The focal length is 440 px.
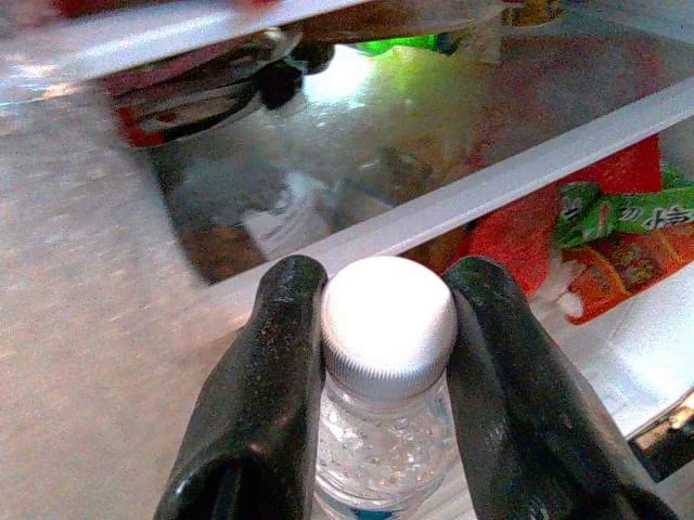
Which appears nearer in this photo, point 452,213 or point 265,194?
point 452,213

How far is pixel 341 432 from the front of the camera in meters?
0.104

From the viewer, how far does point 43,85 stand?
13.3 cm

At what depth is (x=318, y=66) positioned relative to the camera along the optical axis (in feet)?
1.570

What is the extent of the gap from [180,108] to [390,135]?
202 mm

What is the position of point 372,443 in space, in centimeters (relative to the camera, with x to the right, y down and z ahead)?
(0.5, 4.4, 10.5)

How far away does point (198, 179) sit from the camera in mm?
389

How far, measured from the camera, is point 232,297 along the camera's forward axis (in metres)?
0.273

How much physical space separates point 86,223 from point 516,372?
0.153 m

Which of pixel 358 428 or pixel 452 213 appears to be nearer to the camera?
pixel 358 428

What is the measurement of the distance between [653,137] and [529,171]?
18.1 centimetres

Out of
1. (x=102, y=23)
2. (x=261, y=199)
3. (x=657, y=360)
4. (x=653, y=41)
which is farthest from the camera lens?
(x=657, y=360)

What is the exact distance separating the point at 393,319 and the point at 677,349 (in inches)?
28.65

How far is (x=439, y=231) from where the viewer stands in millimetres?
304

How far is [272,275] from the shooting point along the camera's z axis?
0.301ft

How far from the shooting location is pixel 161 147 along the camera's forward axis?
409 mm

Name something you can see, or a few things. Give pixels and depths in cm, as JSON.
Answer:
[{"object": "white cap", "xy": [386, 313], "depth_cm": 8.3}]

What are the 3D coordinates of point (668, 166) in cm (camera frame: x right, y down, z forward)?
(33.1, -9.6, 45.5)
